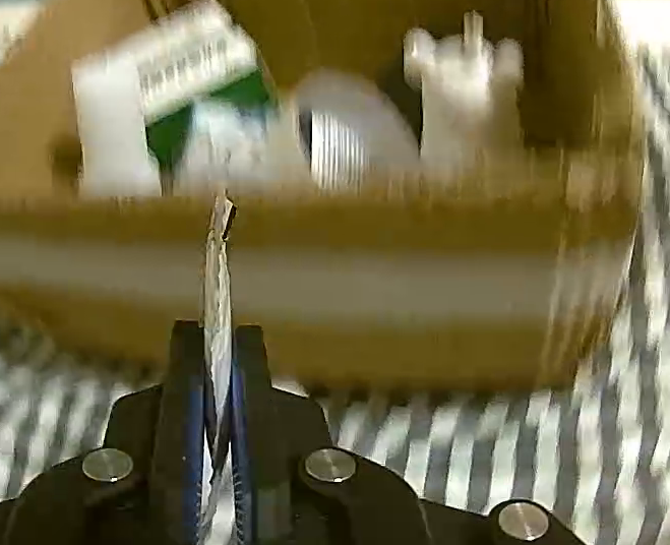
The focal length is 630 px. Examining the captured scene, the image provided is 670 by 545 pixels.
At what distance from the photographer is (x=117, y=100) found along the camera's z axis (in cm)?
29.6

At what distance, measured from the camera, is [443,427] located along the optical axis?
261 millimetres

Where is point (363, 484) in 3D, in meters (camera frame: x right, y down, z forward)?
(0.005, 0.029, 0.082)

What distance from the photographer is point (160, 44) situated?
321mm

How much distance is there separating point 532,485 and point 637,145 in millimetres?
146

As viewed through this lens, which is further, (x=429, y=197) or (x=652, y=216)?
(x=652, y=216)

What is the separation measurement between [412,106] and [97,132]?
16.1cm

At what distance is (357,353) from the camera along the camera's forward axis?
24.4cm

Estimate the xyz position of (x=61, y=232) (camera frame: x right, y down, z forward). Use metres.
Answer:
(-0.096, -0.013, 0.207)

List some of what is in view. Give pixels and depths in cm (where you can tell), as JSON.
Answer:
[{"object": "sachet", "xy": [218, 270]}, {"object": "open cardboard box", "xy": [317, 301], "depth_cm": 21.5}, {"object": "green-and-white carton", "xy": [185, 87], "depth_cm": 28.9}, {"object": "white plug adapter", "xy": [465, 87], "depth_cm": 24.8}]

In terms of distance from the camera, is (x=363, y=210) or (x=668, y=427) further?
(x=668, y=427)

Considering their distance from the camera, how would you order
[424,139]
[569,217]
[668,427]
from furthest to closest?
[424,139], [668,427], [569,217]

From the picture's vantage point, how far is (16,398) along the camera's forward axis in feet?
0.95

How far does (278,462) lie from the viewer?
0.09m

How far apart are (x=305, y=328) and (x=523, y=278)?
83 mm

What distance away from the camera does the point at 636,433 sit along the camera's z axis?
0.24 meters

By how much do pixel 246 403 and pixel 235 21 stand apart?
334 mm

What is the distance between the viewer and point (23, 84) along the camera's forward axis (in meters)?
0.27
